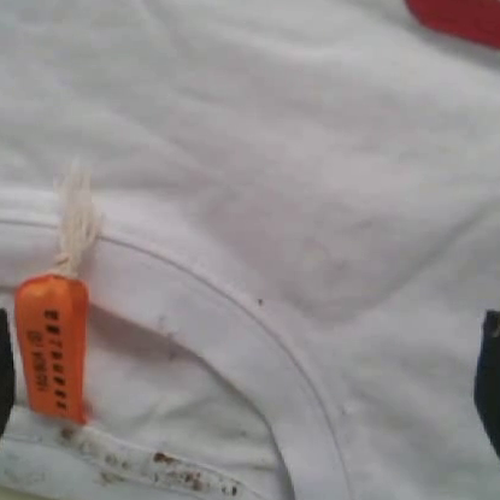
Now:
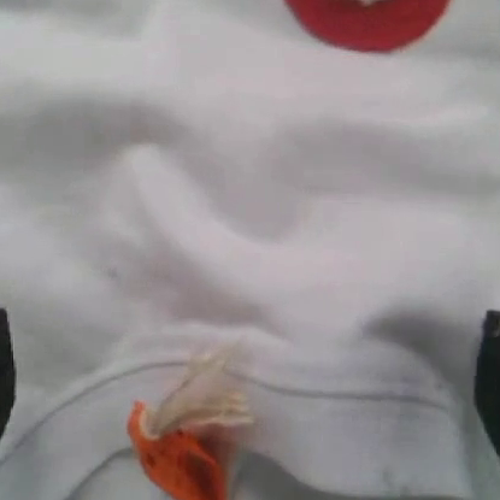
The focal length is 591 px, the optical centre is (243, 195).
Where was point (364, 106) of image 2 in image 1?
[262, 22]
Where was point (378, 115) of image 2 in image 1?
[273, 33]
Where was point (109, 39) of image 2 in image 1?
out of view
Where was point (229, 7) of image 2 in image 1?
out of view
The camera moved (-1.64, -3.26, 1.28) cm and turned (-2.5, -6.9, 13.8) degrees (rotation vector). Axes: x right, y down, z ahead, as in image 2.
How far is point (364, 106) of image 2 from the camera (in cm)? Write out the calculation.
Same point in image 1: (262, 22)
Lens distortion: small
Corrected for the turn = (262, 22) rotated by (2.5, 6.9, -13.8) degrees = (288, -16)
Shift in y = -16 − 106 = -122 px
Pixels from centre = -16 − 195 = -211 px
Depth = (focal length × move down − pixels from centre × move ahead) ÷ shift = (591 × (-3.26) − (-211) × 1.28) ÷ (-122) = (-1926.66 − (-270.08)) ÷ (-122) = -1656.58 ÷ (-122) = 13.6 cm
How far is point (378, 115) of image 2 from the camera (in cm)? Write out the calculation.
Same point in image 1: (273, 33)
Lens distortion: small
Corrected for the turn = (273, 33) rotated by (2.5, 6.9, -13.8) degrees = (301, -8)
Shift in y = -8 − 115 = -123 px
Pixels from centre = -8 − 195 = -203 px
Depth = (focal length × move down − pixels from centre × move ahead) ÷ shift = (591 × (-3.26) − (-203) × 1.28) ÷ (-123) = (-1926.66 − (-259.84)) ÷ (-123) = -1666.82 ÷ (-123) = 13.6 cm
